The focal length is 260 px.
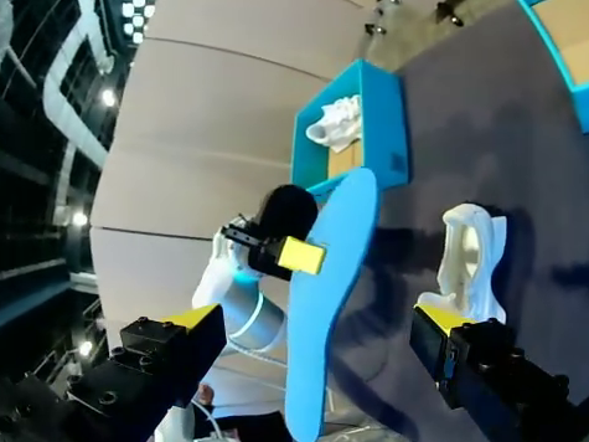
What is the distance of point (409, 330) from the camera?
0.511 metres

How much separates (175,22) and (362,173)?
83.17 inches

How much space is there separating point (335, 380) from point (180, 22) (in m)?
2.352

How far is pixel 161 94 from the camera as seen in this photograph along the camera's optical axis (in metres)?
1.584

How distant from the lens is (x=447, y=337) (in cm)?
7.6

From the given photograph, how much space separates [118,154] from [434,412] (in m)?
2.130

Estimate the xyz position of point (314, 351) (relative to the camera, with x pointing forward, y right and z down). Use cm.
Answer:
(18.6, 1.4, 10.2)

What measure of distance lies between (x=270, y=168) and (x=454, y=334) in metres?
2.034

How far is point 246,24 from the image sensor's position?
159.6 centimetres

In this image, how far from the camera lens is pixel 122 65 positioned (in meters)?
4.198

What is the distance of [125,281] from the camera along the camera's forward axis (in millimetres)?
1528

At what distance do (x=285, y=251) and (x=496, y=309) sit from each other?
0.376 m

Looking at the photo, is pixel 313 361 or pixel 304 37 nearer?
pixel 313 361

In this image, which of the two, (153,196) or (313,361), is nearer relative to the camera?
(313,361)

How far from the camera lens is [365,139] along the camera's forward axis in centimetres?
51.0

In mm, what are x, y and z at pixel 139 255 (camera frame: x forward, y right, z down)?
(1513, -1037, 230)

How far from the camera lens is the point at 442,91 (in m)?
0.468

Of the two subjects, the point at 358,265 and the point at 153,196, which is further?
the point at 153,196

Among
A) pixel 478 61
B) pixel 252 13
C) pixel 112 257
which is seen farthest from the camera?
pixel 252 13

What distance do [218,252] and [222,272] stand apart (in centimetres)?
4.0

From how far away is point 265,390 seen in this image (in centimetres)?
194.3

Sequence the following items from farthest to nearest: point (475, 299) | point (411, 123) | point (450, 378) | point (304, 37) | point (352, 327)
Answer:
point (304, 37) → point (352, 327) → point (411, 123) → point (475, 299) → point (450, 378)

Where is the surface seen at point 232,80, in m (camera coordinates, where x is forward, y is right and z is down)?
(1.751, -0.495, -1.063)
